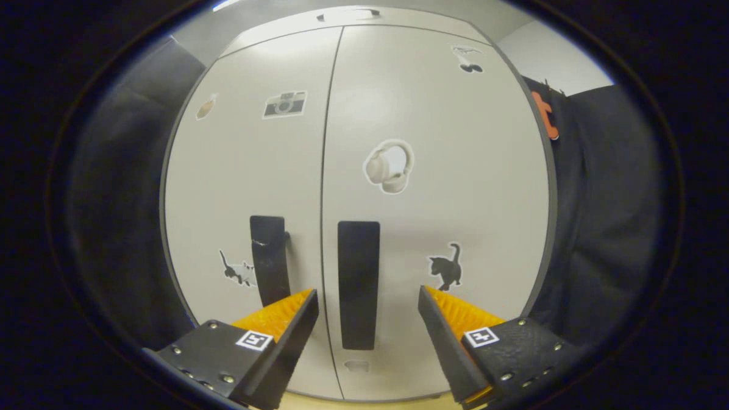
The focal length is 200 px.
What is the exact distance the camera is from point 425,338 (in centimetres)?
17.5

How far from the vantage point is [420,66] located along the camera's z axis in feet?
0.58

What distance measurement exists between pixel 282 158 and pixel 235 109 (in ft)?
0.42

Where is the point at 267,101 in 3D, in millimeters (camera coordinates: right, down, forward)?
(-122, -148, 191)

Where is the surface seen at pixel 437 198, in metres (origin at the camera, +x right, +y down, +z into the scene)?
(0.070, -0.008, 0.178)

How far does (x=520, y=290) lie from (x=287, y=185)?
0.32 metres

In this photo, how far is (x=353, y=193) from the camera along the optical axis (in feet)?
0.60

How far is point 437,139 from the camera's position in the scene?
0.582 ft

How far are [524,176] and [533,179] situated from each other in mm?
17

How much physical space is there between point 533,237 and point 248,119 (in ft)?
1.29

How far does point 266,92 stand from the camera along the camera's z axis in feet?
0.63

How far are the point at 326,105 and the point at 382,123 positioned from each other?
2.64 inches

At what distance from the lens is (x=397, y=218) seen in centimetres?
18.0

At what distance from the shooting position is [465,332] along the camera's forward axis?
0.07m

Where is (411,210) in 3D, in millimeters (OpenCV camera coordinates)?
(44, 6, 179)

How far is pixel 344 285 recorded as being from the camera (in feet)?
0.50

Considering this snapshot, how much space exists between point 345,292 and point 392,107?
8.23 inches

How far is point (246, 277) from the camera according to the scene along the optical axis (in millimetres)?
193
